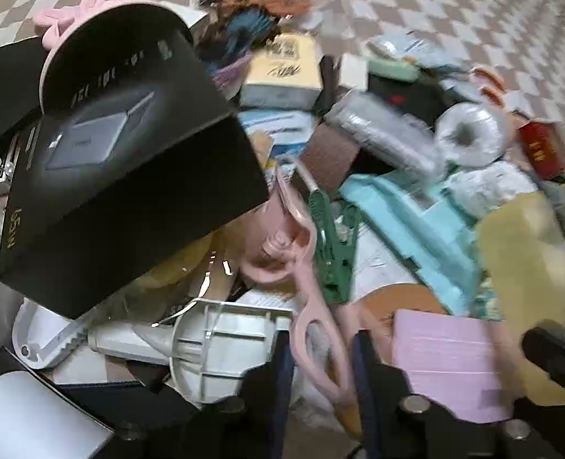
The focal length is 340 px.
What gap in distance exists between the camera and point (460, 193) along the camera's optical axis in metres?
0.18

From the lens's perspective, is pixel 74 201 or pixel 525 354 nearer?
pixel 74 201

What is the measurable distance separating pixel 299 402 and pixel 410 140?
0.507 ft

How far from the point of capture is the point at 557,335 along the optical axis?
0.11 metres

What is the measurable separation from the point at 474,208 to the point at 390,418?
15.6 cm

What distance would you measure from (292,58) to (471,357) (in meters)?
0.22

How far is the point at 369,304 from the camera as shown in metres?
0.17

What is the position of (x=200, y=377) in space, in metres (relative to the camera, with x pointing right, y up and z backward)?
(-0.039, -0.067, -0.140)

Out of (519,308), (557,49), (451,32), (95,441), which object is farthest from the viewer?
(557,49)

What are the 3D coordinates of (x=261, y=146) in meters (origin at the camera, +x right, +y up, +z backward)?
(-0.012, 0.045, -0.179)

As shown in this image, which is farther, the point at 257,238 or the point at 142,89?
the point at 257,238

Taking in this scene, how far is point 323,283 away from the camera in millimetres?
148

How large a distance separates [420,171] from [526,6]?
62.0cm

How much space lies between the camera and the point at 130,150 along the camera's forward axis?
91mm

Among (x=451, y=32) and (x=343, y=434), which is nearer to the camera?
(x=343, y=434)

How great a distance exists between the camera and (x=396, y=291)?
17.2 cm

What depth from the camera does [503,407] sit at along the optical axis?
0.15 meters

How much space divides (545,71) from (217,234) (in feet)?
1.70

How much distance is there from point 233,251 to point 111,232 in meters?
0.07

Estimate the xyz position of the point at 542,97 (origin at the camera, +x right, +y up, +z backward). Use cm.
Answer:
(33.6, 18.7, -31.7)

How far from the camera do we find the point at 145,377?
0.512 ft

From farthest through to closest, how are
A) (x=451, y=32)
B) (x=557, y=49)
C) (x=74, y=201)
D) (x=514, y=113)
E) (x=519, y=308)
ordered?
1. (x=557, y=49)
2. (x=451, y=32)
3. (x=514, y=113)
4. (x=519, y=308)
5. (x=74, y=201)

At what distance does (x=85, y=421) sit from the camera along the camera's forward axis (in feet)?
0.39
